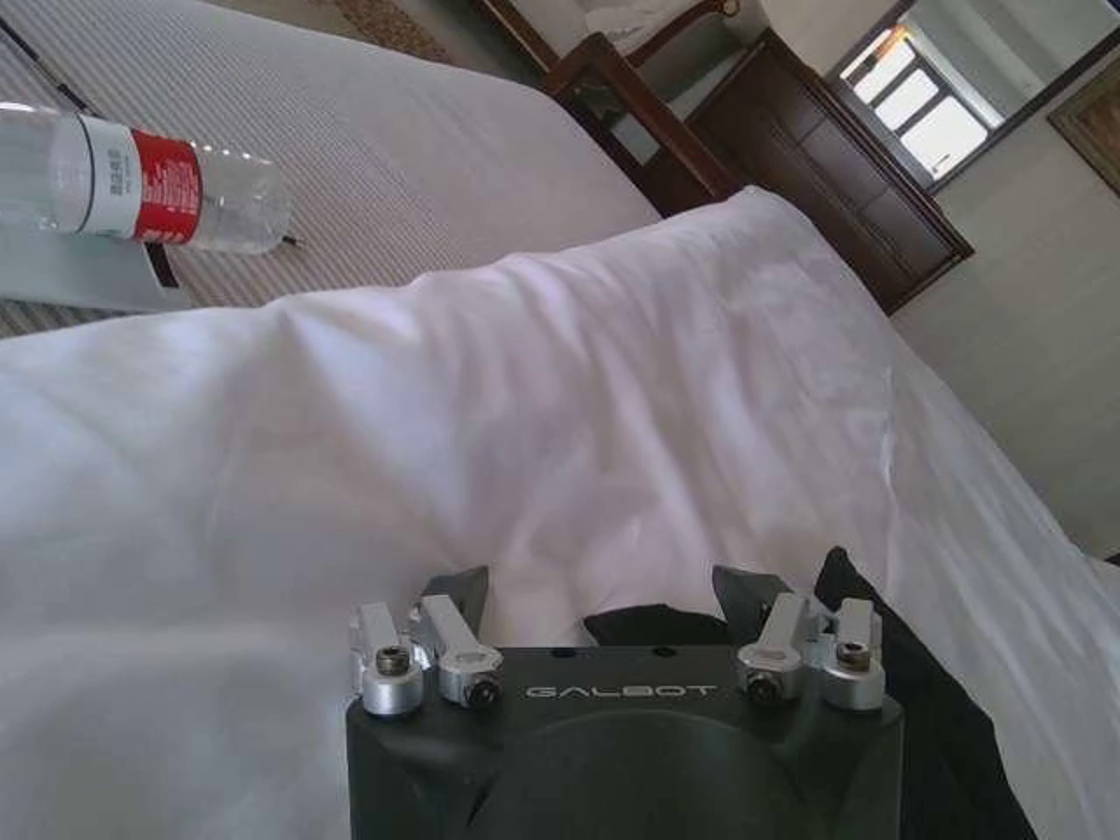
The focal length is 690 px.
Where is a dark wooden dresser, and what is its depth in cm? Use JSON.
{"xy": [779, 130], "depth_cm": 271.7}
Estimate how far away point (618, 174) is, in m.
1.41
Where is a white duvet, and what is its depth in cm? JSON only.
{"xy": [613, 419], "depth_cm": 32.4}
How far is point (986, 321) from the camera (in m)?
3.05
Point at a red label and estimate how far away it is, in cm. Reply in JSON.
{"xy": [168, 165], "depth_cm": 39.0}
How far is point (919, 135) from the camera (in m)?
2.91
